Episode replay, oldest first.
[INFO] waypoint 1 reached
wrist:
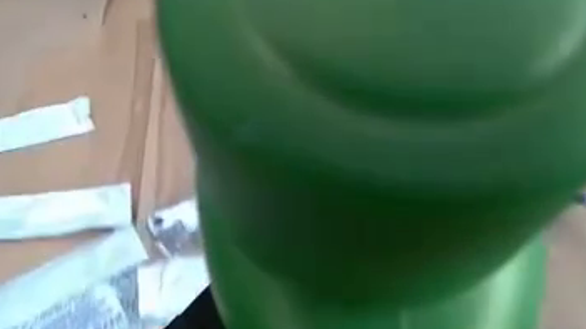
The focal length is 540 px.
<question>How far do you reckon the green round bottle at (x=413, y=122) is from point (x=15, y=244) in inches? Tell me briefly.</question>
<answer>Straight line: 10.7 in.</answer>
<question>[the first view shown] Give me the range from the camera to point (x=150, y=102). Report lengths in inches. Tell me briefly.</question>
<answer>It's 13.1 in away.</answer>
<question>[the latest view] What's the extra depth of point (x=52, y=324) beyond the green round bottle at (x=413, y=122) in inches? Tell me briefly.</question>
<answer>Looks like 7.6 in.</answer>
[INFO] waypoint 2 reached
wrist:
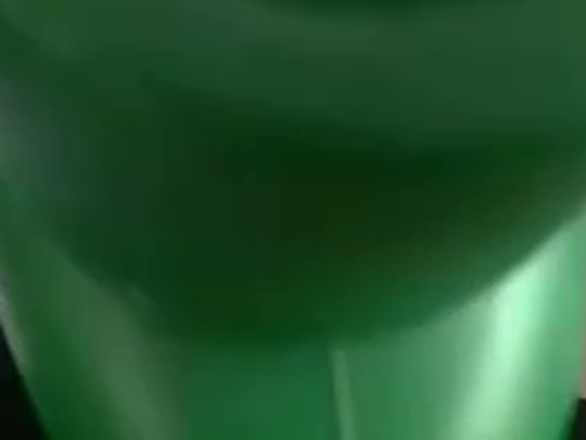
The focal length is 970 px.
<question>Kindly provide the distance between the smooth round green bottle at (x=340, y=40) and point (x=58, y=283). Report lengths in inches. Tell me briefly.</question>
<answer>Best guess: 1.1 in.</answer>
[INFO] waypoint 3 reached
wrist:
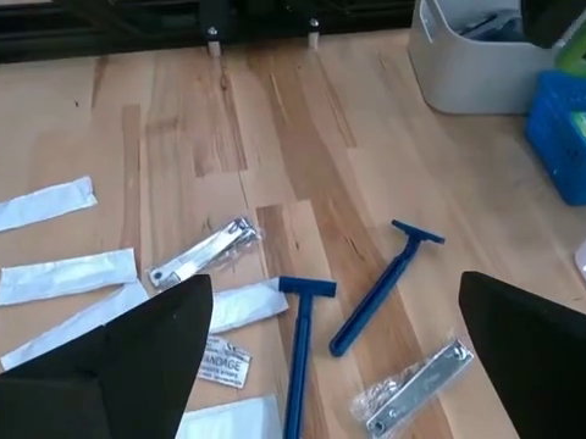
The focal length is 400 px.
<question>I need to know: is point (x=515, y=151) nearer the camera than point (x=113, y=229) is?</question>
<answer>No.</answer>
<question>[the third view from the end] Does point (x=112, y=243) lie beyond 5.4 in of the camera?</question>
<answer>Yes.</answer>
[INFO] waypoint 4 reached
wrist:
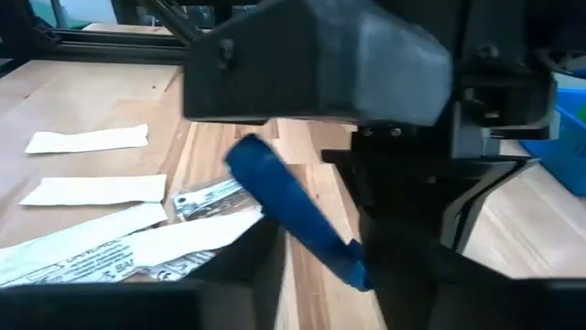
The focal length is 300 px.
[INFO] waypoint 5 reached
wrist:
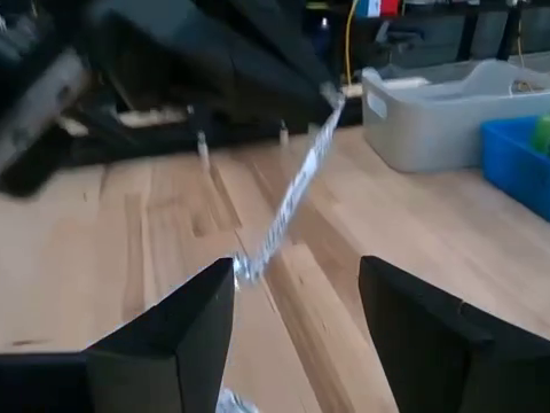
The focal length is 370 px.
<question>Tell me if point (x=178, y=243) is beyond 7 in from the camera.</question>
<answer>Yes.</answer>
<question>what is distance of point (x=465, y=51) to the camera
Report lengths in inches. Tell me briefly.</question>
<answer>The depth is 138.9 in.</answer>
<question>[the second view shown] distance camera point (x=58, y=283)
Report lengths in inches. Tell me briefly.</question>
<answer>It's about 2.5 in away.</answer>
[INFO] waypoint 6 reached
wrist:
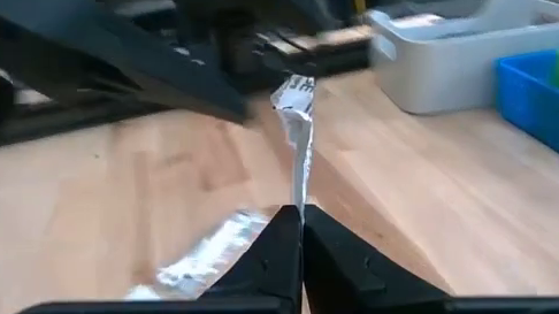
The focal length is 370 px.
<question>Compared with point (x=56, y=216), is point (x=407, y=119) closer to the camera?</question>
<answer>No.</answer>
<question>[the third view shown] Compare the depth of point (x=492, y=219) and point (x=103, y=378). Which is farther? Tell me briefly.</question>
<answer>My answer is point (x=492, y=219).</answer>
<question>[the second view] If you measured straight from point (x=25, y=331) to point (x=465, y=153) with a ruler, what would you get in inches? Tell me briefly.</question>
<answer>Roughly 1.4 in in a straight line.</answer>
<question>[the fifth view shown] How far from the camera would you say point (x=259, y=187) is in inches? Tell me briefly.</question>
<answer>Its depth is about 15.6 in.</answer>
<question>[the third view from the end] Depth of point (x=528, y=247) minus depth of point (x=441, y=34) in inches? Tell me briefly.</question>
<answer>by 4.7 in</answer>
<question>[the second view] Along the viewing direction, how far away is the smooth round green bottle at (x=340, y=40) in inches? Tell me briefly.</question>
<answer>1.8 in.</answer>
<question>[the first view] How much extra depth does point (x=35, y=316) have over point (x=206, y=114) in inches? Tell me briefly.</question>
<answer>My estimate is 7.6 in.</answer>
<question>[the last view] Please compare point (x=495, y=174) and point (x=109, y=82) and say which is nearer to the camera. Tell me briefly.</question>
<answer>Point (x=109, y=82) is the nearer one.</answer>
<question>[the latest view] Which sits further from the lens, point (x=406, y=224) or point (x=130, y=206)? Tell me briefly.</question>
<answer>Point (x=130, y=206) is more distant.</answer>
